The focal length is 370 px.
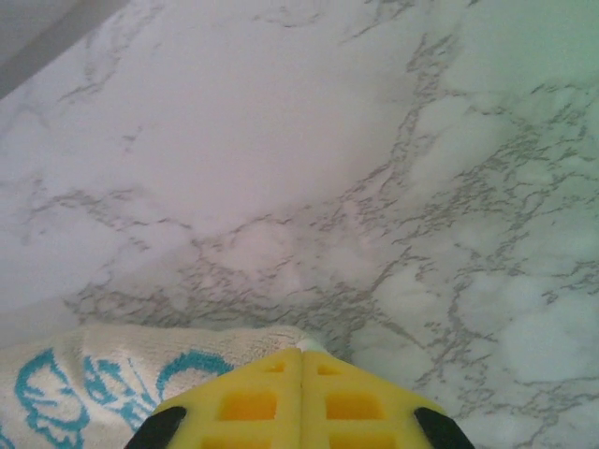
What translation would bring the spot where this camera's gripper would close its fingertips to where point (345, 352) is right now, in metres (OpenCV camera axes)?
(0.017, 0.012, 0.047)

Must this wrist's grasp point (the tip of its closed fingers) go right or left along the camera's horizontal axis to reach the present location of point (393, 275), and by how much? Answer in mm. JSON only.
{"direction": "right", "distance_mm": 34}

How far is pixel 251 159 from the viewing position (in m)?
0.155

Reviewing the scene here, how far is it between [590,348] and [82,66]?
25.1cm

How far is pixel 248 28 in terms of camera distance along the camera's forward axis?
0.510ft

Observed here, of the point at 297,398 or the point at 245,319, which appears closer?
the point at 297,398

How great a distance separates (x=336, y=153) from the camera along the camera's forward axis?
141mm

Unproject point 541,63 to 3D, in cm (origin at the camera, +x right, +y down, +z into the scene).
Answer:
(7.7, -5.2, 11.6)

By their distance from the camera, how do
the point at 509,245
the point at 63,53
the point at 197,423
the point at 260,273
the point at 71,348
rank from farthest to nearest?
the point at 63,53
the point at 71,348
the point at 260,273
the point at 509,245
the point at 197,423

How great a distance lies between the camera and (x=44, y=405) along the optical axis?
18.5 centimetres

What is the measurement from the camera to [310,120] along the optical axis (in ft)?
0.477

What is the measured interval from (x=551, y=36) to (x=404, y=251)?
0.082 metres

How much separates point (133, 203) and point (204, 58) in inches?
3.02

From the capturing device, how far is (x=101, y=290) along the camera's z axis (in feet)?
0.619

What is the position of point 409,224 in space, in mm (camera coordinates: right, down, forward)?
(39, -1, 131)

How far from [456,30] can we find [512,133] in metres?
0.041

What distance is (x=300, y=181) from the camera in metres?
0.147

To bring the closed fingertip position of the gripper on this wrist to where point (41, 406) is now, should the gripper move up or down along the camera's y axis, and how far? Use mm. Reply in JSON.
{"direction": "down", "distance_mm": 55}

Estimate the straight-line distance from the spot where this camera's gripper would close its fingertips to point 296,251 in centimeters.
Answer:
6.1

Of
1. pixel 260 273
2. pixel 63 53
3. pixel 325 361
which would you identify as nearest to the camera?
pixel 325 361

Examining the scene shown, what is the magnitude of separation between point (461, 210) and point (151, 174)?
13.8 centimetres

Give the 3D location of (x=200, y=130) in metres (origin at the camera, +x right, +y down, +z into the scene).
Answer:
(-0.044, -0.044, 0.165)

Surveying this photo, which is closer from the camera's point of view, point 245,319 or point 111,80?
point 245,319

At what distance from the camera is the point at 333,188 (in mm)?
142

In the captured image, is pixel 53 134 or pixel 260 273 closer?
pixel 260 273

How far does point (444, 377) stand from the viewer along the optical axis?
127mm

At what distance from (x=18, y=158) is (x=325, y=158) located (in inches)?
7.42
